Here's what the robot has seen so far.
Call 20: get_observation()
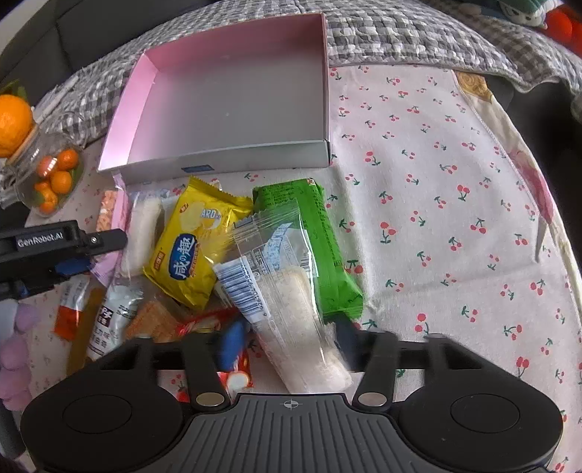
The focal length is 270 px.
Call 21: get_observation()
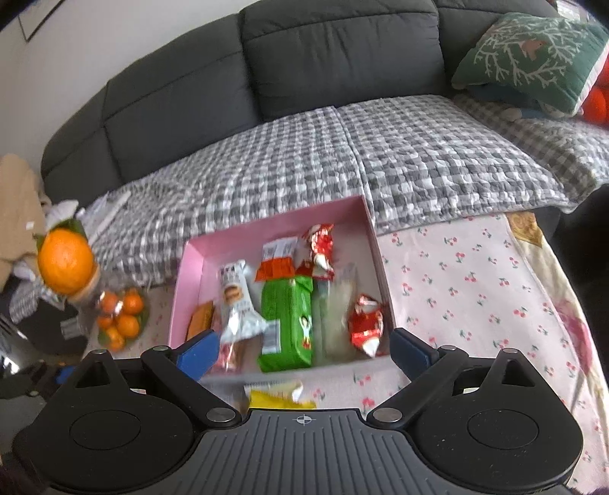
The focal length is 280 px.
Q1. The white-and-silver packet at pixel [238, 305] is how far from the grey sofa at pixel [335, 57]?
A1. ~69.2 centimeters

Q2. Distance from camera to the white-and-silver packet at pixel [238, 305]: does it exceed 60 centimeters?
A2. nope

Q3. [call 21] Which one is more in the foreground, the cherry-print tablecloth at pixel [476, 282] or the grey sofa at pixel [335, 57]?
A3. the cherry-print tablecloth

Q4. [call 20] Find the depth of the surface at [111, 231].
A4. ~18.2 centimeters

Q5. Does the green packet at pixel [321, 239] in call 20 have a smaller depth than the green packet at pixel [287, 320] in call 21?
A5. yep

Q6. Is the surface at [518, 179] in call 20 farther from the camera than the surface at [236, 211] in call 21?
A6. nope

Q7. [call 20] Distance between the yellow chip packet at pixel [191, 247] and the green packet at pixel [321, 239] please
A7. ~9.2 centimeters

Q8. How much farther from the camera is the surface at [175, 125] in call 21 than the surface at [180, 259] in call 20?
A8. 57.9 centimeters

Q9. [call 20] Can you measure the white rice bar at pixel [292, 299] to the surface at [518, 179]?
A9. ~25.7 centimeters

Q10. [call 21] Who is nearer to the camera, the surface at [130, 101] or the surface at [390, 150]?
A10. the surface at [390, 150]

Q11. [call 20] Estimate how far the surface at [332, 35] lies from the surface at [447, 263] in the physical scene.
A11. ~32.2 centimeters

